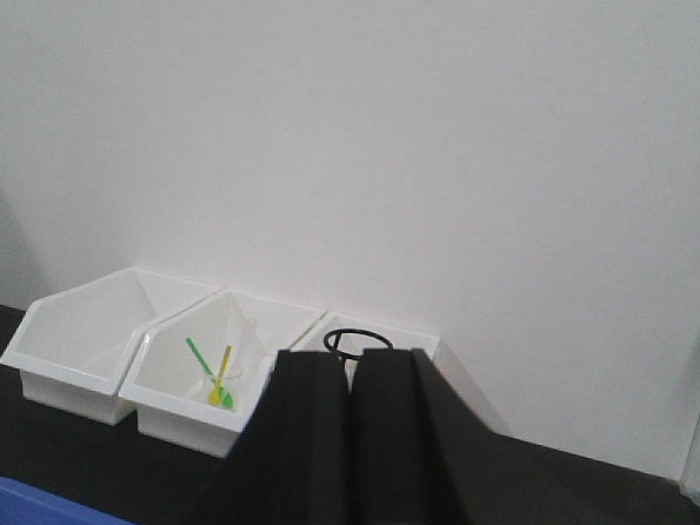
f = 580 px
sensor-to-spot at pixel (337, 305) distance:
82 cm
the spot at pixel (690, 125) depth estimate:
65 cm
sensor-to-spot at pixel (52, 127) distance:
88 cm
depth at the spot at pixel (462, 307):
77 cm
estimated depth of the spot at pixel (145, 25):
80 cm
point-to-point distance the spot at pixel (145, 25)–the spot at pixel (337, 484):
86 cm
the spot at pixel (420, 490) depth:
8 cm
